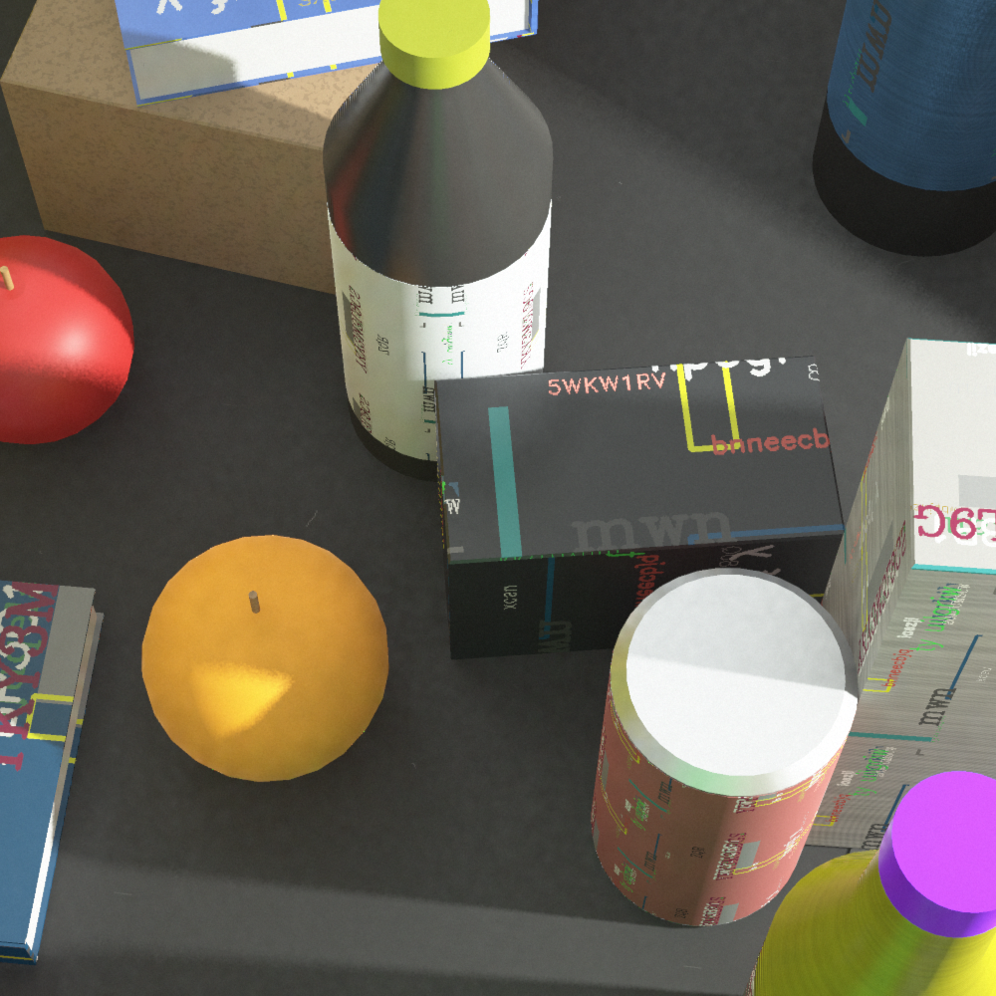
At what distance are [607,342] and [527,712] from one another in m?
0.144

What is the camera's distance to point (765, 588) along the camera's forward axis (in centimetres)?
59.1

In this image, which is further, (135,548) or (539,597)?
(135,548)

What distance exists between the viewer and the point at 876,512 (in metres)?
0.571

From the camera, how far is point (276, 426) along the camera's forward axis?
754 millimetres

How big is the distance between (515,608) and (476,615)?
13 millimetres

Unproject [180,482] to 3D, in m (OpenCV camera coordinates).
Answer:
(-0.108, -0.005, 0.743)

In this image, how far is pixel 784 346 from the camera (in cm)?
77.1

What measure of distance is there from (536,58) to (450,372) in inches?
7.85

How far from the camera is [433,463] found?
733 mm

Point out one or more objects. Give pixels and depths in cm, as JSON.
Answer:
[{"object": "box", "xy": [624, 493], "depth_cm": 66.1}]

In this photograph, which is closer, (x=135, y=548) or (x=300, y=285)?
(x=135, y=548)

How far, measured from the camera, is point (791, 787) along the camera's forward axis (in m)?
0.570

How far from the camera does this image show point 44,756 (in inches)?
26.60

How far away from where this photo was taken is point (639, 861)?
0.637 meters

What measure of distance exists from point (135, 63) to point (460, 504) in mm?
178

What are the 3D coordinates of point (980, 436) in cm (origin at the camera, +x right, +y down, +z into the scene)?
(11.6, -1.5, 52.6)

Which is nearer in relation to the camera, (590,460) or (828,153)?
(590,460)
